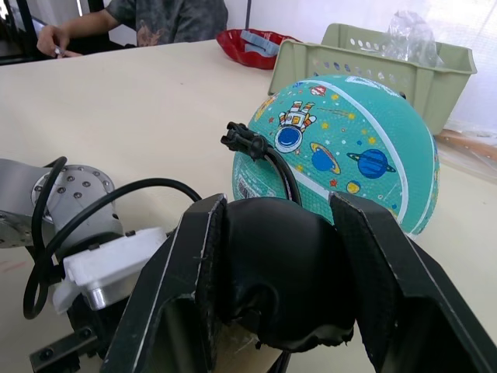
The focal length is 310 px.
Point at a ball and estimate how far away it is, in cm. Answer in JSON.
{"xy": [350, 148], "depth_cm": 20.3}
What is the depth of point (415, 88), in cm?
46.7
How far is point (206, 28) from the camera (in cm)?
106.3
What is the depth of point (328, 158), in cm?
20.5
